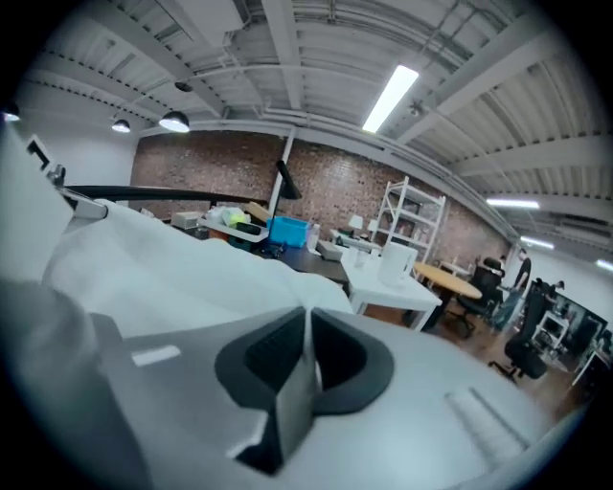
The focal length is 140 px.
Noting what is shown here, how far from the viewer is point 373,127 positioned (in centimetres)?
158.2

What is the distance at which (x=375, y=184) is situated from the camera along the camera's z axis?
267.8cm

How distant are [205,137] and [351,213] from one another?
3893 millimetres

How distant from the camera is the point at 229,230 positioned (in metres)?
0.682

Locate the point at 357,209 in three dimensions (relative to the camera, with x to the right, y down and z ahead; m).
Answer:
(1.003, -0.596, 2.790)

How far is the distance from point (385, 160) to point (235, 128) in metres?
3.309

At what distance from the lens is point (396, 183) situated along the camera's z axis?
8.670ft

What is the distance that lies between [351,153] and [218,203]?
3.017 m

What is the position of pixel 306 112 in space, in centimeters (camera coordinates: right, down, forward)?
(-1.8, -252.8, 234.7)

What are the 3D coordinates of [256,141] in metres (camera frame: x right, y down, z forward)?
(-1.095, -2.072, 2.632)

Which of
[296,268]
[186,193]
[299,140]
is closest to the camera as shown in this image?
[296,268]

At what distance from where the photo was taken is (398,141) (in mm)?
1976

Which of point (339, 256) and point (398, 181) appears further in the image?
point (398, 181)

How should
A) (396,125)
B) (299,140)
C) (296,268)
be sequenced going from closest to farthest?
(296,268), (396,125), (299,140)

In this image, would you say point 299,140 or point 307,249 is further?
point 299,140

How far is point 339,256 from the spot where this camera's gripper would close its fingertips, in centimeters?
86.5

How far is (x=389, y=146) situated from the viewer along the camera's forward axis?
2.152 meters

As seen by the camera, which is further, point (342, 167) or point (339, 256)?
point (342, 167)

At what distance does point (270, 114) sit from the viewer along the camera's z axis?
2.163 m

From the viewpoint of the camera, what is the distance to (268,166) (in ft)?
8.950

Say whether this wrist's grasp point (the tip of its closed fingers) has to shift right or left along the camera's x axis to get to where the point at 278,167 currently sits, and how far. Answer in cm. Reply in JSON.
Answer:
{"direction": "left", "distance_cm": 13.9}

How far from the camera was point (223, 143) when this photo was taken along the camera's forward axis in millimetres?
2651

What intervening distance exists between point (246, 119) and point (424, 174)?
13.707ft

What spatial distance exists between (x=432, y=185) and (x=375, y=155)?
4.926ft

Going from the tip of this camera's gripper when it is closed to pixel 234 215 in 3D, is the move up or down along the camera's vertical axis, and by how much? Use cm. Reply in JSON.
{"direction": "up", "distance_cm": 17.8}

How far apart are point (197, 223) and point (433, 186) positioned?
13.505ft

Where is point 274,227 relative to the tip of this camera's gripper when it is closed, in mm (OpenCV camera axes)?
(-231, -134, 906)
